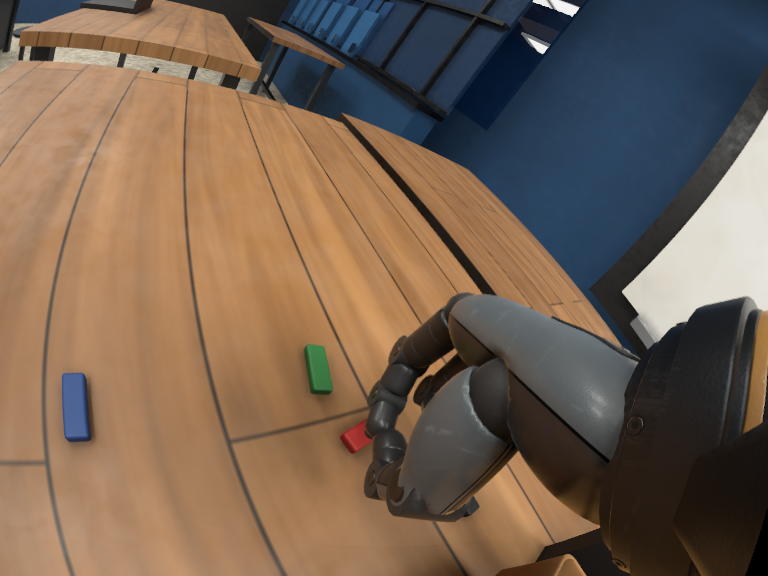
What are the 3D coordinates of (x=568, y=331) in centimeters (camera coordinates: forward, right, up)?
(7.6, 4.8, -1.1)

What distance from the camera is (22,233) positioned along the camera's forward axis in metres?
0.13

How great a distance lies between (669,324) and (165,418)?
62.37 inches

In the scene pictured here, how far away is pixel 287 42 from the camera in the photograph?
1.72m

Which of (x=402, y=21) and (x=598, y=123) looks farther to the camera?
(x=402, y=21)

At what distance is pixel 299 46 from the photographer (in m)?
1.78

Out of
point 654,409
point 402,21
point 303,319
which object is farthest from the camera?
point 402,21

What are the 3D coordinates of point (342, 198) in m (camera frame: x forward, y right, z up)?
(0.410, -0.053, 0.115)

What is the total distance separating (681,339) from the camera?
1.58 inches

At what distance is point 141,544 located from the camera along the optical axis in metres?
0.08

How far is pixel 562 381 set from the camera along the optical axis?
6.1 cm

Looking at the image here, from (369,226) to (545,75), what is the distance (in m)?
2.11

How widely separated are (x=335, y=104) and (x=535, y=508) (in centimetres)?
290.7

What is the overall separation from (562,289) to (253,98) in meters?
0.82

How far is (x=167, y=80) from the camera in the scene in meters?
0.40

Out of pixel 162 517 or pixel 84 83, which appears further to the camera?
pixel 84 83

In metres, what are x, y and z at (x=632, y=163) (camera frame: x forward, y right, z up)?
(1.339, 1.344, 0.673)

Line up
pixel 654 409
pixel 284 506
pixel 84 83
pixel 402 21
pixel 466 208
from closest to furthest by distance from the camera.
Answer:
pixel 654 409 → pixel 284 506 → pixel 84 83 → pixel 466 208 → pixel 402 21

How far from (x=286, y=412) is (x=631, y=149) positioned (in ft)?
6.56

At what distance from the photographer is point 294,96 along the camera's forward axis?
3.08 m

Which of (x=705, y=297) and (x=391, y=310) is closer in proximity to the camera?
(x=391, y=310)

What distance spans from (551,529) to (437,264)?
1.095ft

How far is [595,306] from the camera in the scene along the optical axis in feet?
5.04
